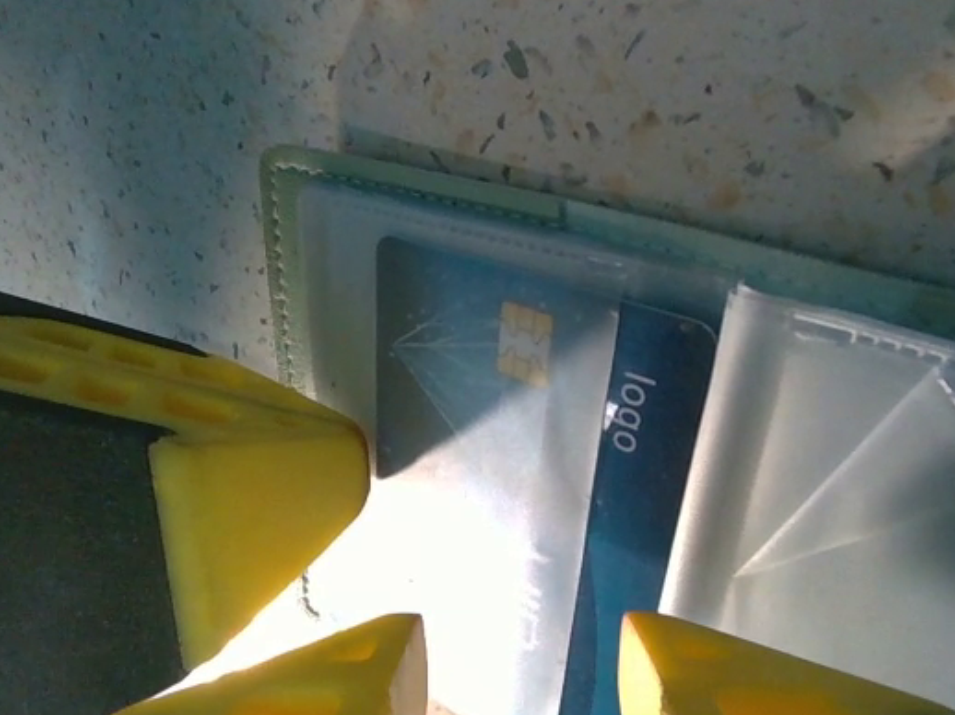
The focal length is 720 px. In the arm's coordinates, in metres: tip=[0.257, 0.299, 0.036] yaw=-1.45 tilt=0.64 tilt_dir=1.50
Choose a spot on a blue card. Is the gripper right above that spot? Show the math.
Blue card: pixel (627, 540)
Where the gripper would land: (602, 573)
Gap right in the picture ≈ 0.004 m
Gap up in the picture ≈ 0.007 m
Picture right, in the arm's axes = (cos(yaw), sin(yaw)) = (cos(-1.45), sin(-1.45)) = (0.121, -0.993)
Picture up, in the arm's axes = (-sin(yaw), cos(yaw)) = (0.993, 0.121)
Move = gap right × picture right + gap up × picture up = 0.004 × (0.121, -0.993) + 0.007 × (0.993, 0.121) = (0.007, -0.003) m
New position = tip + move = (0.257, 0.299) + (0.007, -0.003) = (0.264, 0.296) m
Distance to move = √(0.007² + (-0.003)²) = 0.008 m
Lined up (within 0.02 m)? 0.008 < 0.02, so yes
